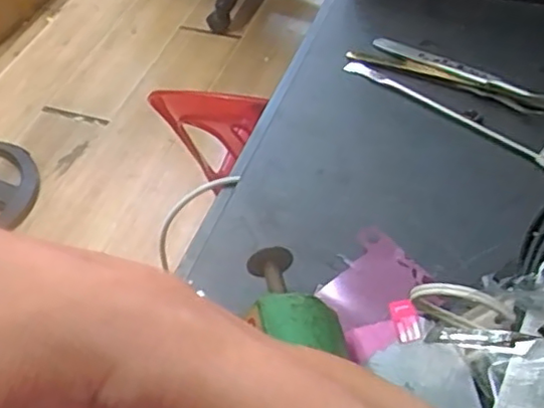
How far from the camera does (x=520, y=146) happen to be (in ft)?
1.154

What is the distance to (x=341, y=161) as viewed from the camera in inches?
14.12

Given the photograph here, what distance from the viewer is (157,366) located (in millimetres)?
104

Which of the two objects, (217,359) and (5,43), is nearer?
(217,359)

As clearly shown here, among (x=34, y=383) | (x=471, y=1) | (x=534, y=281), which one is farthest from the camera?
(x=471, y=1)

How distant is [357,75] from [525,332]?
0.686ft

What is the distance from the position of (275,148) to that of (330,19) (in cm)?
12.2

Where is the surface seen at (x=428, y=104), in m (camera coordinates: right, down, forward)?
(0.090, -0.058, 0.381)

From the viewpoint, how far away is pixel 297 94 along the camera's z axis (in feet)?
1.303

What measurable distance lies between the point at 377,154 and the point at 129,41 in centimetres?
155.9

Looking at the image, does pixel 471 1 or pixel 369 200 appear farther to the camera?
pixel 471 1

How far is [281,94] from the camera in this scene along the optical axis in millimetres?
407

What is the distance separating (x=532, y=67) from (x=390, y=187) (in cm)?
12.0

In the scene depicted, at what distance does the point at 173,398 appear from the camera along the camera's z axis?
0.338 feet

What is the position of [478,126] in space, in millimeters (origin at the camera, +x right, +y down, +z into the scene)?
(114, -43, 366)

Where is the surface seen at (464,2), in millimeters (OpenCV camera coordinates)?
(127, -134, 440)

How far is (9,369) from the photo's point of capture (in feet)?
0.346

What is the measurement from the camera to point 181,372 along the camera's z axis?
104mm

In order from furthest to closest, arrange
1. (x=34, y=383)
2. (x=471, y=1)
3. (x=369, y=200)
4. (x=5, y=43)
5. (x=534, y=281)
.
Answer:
(x=5, y=43) > (x=471, y=1) > (x=369, y=200) > (x=534, y=281) > (x=34, y=383)

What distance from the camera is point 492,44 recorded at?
405 millimetres

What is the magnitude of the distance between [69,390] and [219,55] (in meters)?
1.643

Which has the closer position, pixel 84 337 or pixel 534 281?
pixel 84 337
